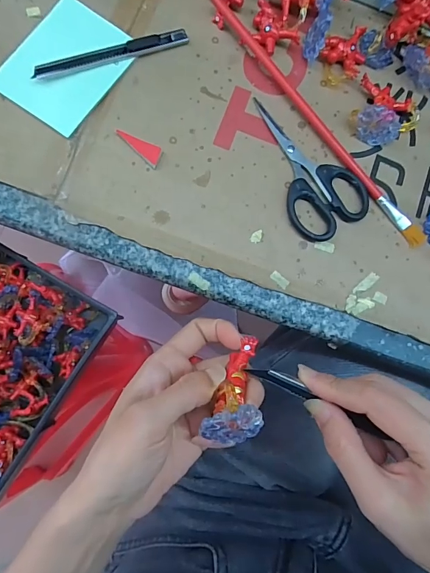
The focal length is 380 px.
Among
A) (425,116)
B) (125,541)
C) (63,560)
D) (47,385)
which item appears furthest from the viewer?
(47,385)

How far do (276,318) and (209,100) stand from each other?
188 mm

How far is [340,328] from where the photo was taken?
300 mm

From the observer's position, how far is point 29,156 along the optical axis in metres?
0.289

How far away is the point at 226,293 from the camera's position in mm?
296

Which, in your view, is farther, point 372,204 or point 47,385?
point 47,385

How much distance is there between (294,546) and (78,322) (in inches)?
13.73

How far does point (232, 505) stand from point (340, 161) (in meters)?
0.315

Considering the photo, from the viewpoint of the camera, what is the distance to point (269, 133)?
0.308m

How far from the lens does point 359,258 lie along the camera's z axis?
0.993ft

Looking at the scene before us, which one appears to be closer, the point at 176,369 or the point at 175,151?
the point at 176,369

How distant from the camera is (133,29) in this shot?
30.9cm

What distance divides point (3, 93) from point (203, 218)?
183mm

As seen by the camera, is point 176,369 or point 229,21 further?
point 229,21

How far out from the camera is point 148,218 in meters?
0.291

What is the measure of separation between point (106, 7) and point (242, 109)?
141 mm

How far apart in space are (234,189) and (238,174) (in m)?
0.013

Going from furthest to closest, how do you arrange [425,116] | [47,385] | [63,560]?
[47,385], [425,116], [63,560]

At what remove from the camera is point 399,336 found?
303 mm

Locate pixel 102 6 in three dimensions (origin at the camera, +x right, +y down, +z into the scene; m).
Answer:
(-0.093, -0.232, 0.307)

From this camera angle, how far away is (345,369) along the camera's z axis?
362mm

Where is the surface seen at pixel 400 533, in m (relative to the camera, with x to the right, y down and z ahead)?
(0.096, 0.127, 0.197)

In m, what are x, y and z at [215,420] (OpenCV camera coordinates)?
(0.001, 0.070, 0.199)
